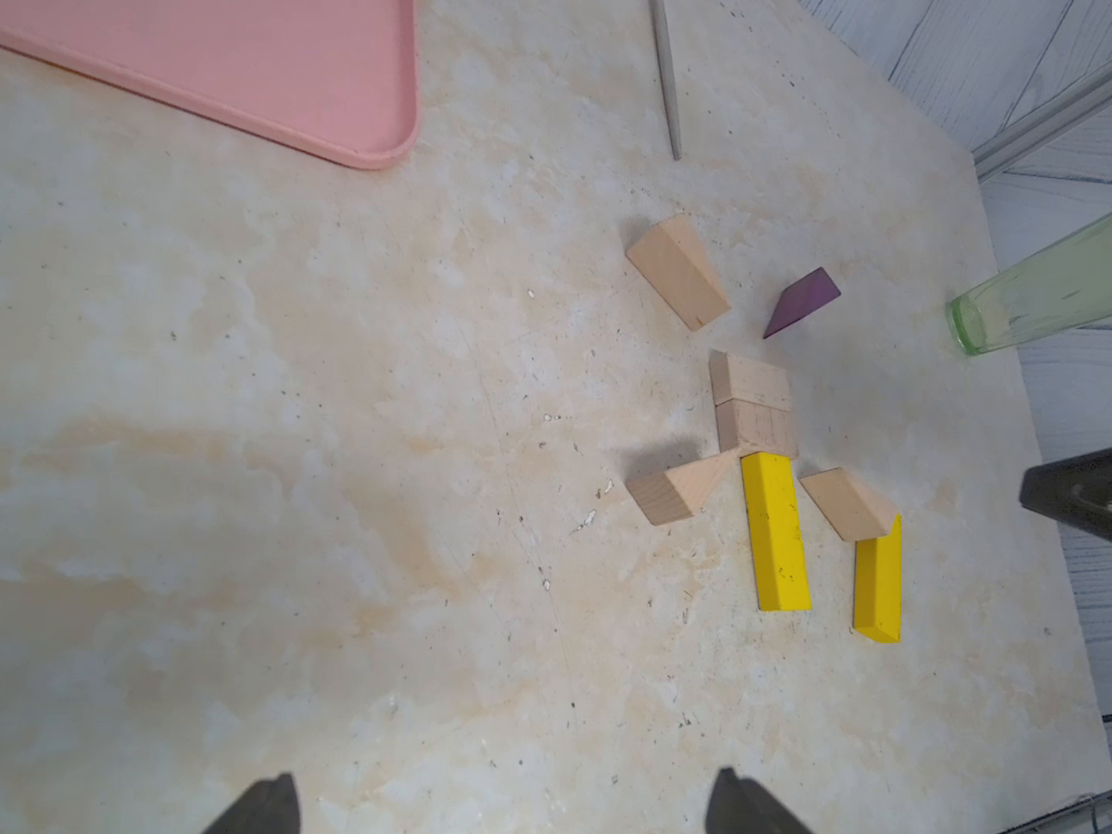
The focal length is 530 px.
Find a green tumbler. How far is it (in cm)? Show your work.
Location: (1027, 295)
Endpoints: (1046, 247), (1084, 323)
Size in pixels = sqrt((1084 - 1046)^2 + (323 - 247)^2) = 85 px
Physical size ≈ 7.1 cm
Distance = focal length * physical size / size in pixels = 530 * 7.1 / 85 = 44.3 cm
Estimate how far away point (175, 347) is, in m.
0.19
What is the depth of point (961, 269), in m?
0.57
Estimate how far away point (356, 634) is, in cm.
20.0
